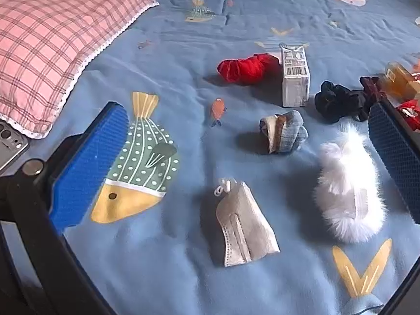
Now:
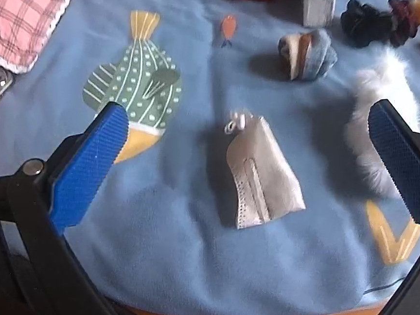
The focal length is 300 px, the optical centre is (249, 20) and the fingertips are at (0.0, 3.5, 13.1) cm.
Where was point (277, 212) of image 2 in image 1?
[256, 254]
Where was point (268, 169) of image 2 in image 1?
[249, 222]
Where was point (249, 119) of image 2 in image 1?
[234, 184]
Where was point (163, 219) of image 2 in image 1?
[165, 261]
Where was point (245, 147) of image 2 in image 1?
[230, 205]
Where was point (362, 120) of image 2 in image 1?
[326, 183]
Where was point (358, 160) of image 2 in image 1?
[324, 215]
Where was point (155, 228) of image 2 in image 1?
[159, 268]
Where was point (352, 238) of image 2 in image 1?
[321, 276]
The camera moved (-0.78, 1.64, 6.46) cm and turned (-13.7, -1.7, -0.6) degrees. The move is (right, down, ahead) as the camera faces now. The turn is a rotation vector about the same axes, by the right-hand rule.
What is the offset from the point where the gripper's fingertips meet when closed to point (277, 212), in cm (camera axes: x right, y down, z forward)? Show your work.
In image 1: (256, 254)
Lens distortion: too large to triangulate
Estimated depth ~ 17.2 cm
Right of the camera ~ 1.9 cm
Down from the camera ~ 12.9 cm
From the fingertips = (right, down, depth) - fingertips = (1.9, 12.9, 17.2) - (0.0, 3.5, 13.1) = (1.9, 9.4, 4.1) cm
Is that point where the fingertips would close? no
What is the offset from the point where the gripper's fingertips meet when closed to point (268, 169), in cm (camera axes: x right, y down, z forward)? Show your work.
In image 1: (249, 222)
Lens distortion: too large to triangulate
Estimated depth ~ 18.9 cm
Right of the camera ~ 1.3 cm
Down from the camera ~ 10.3 cm
From the fingertips = (right, down, depth) - fingertips = (1.3, 10.3, 18.9) - (0.0, 3.5, 13.1) = (1.3, 6.8, 5.8) cm
Is that point where the fingertips would close? no
